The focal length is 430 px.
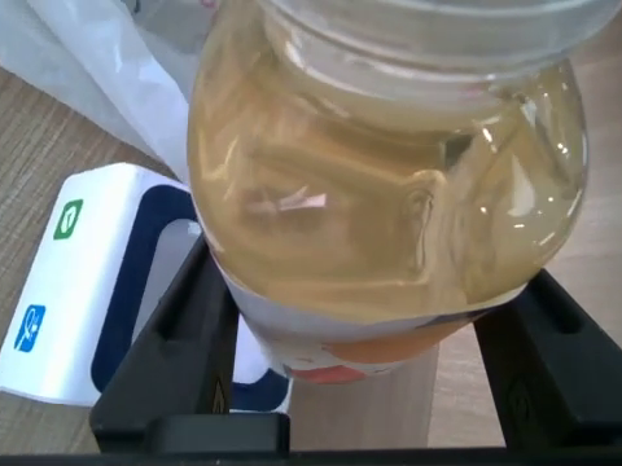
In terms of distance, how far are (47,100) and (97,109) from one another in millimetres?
20

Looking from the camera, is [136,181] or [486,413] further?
[486,413]

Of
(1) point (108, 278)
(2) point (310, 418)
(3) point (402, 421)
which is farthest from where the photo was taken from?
(3) point (402, 421)

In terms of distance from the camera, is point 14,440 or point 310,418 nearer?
point 14,440

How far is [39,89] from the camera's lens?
18.3 cm

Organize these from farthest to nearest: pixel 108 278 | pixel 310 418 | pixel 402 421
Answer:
pixel 402 421 > pixel 310 418 > pixel 108 278

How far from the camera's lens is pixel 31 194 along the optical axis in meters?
0.177

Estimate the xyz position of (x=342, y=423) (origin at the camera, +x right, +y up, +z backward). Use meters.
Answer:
(0.024, -0.142, -0.313)

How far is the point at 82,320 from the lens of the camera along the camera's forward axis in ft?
0.506

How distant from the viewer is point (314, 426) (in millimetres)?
291

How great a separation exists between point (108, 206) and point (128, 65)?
56 millimetres

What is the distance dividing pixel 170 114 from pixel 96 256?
0.063 metres

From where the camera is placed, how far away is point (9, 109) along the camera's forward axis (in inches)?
6.81

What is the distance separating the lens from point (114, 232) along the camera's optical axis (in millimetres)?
164

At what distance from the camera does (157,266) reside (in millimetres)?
174

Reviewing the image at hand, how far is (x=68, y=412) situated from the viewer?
7.02 inches

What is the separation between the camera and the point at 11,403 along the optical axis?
0.536ft

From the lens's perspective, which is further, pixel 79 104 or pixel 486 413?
pixel 486 413

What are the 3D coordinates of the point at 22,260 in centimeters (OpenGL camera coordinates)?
(-11.9, -1.1, -17.2)

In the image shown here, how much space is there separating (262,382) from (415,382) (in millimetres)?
235

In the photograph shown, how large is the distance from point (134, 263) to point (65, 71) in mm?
95

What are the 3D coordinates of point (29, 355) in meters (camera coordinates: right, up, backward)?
(-0.104, -0.045, -0.154)
